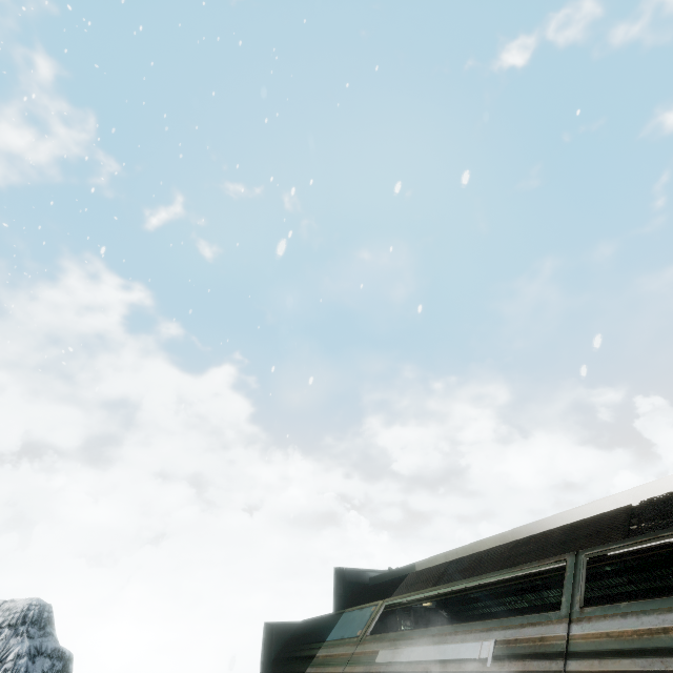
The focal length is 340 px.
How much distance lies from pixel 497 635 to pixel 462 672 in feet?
1.61

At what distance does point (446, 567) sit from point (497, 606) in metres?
3.16

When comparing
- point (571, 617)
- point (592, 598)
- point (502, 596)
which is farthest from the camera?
point (502, 596)

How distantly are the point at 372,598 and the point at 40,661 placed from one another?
354 inches

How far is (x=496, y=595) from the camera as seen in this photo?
8.09 metres

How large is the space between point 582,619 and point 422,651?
6.62ft

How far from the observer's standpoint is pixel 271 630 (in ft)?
24.7

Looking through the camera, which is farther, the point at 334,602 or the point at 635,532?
the point at 334,602

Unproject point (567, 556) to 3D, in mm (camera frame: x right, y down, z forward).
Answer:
(2393, 2284, 3488)

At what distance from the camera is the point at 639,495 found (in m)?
4.65

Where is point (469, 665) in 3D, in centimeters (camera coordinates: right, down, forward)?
(130, 320, 328)

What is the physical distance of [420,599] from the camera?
5727mm

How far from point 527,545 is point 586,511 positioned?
104 cm

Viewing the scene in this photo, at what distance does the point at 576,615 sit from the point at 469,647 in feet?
3.95

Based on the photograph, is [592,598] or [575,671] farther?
[592,598]

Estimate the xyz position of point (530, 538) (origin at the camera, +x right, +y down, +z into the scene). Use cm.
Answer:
(316, 329, 548)

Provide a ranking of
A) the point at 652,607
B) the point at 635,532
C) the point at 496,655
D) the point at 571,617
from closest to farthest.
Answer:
the point at 652,607 < the point at 571,617 < the point at 496,655 < the point at 635,532

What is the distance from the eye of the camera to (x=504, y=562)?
537 centimetres

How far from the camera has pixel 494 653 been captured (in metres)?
3.17

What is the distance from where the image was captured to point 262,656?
721 cm

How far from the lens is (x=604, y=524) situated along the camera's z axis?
4535mm

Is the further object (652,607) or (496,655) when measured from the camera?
(496,655)

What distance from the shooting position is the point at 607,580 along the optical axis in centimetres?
644
